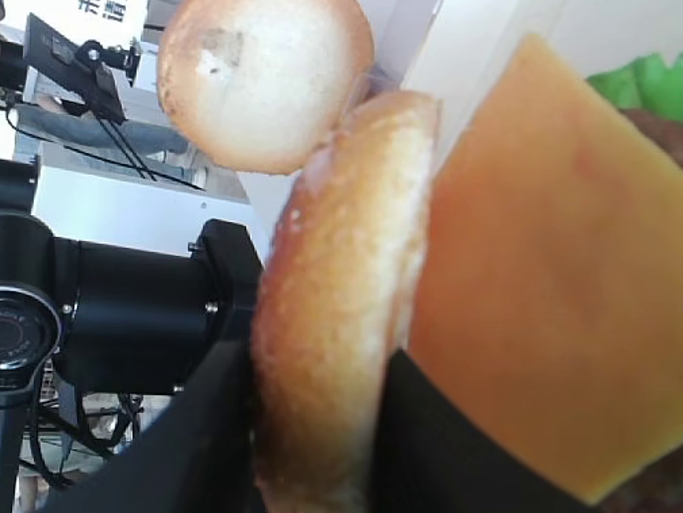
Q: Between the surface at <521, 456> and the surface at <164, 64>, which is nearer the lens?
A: Going with the surface at <521, 456>.
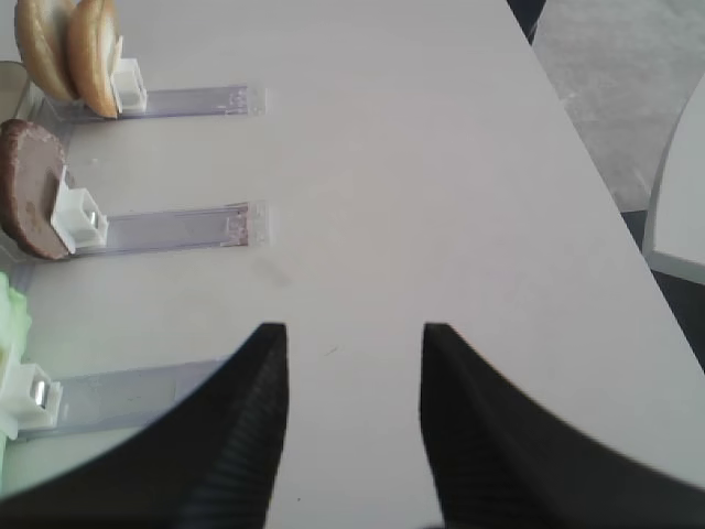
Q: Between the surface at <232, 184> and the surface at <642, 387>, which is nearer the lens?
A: Going with the surface at <642, 387>.
